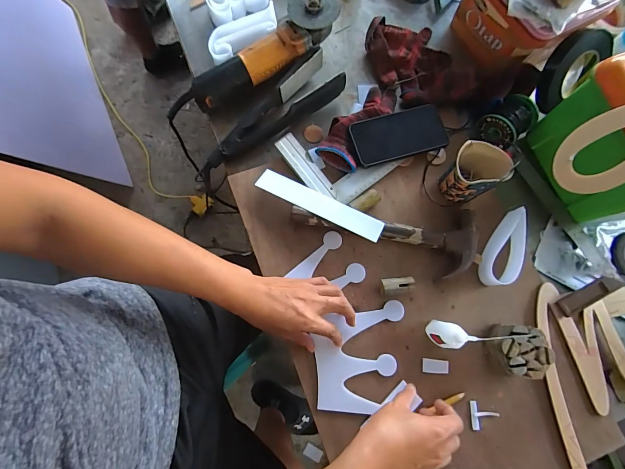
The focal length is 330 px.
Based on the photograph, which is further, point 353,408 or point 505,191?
point 505,191

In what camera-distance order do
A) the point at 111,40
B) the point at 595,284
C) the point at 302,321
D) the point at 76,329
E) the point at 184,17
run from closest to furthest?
the point at 76,329
the point at 302,321
the point at 595,284
the point at 184,17
the point at 111,40

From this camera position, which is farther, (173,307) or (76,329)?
(173,307)

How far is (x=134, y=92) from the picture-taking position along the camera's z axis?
4.573 ft

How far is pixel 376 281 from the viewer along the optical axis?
52.9cm

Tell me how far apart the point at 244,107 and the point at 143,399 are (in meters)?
0.481

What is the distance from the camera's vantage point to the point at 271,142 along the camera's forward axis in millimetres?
581

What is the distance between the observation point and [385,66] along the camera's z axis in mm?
622

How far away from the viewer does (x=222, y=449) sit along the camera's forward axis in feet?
1.986

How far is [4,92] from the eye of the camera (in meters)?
1.011

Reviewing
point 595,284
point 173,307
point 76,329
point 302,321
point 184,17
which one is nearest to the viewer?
point 76,329

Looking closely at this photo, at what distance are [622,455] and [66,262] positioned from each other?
61.51 inches

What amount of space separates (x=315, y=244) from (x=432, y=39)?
51.7cm

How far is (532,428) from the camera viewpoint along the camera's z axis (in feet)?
1.609

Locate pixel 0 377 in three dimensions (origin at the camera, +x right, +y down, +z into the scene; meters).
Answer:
(-0.235, 0.108, 0.252)

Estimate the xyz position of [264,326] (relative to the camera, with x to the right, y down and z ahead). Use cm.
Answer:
(-6.4, 12.3, 44.4)

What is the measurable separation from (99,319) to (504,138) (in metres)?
0.645

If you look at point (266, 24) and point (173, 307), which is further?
point (266, 24)

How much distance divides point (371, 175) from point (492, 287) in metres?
0.267

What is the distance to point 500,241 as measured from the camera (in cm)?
52.7

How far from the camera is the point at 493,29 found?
0.588m

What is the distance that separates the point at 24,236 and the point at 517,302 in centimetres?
63.7

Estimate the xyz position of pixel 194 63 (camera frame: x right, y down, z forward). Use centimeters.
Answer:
(-21.6, -31.5, 61.4)
